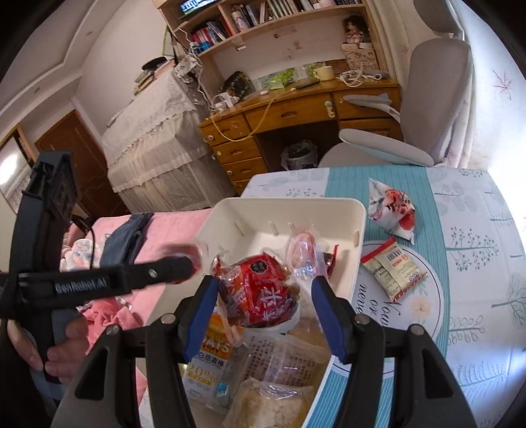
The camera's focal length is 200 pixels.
(1) From the camera's view, does putting your hand on the right side of the red-wrapped snack and pushing move the red-wrapped snack toward the small flat packet at (394, 268)?
Solution: No
(2) Suppose the small flat packet at (394, 268) gets towed away from the red-wrapped snack. Which side of the small flat packet at (394, 268) is at the back, right or left?
Solution: Left
(3) To get the white-red pouch out of the picture by the shortest sideways route, do I slide it right or left?
Solution: Right
(4) Which side edge of the image, right or left, would the white-red pouch reach if pushed sideways along the longest route out?
Solution: Left
